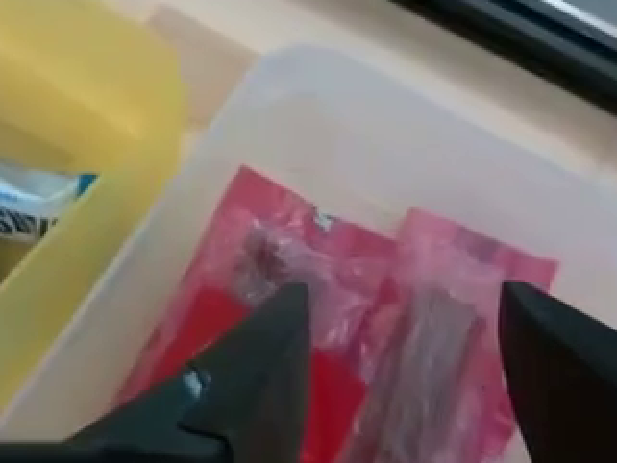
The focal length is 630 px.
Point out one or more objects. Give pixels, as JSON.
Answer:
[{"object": "clear bin", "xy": [594, 243]}]

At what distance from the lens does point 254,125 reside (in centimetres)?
18.0

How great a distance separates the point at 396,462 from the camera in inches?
6.61

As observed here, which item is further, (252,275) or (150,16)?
(150,16)

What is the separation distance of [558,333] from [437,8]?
0.203 meters

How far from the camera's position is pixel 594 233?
0.585ft

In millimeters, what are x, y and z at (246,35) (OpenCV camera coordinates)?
(-25, -80, 255)

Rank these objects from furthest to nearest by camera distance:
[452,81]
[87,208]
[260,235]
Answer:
[452,81], [260,235], [87,208]

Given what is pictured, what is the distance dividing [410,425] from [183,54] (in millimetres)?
166

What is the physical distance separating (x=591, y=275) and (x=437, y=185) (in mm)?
53

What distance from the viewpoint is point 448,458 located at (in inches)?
6.72

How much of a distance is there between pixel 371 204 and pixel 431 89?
0.225 feet

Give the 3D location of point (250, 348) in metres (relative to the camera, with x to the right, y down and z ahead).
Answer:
(-0.007, 0.014, 0.078)

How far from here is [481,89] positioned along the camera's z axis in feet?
0.819

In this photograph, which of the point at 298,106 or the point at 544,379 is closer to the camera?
the point at 544,379

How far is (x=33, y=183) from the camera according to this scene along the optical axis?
0.209 m

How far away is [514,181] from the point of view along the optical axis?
178 millimetres

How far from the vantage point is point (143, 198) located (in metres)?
0.190
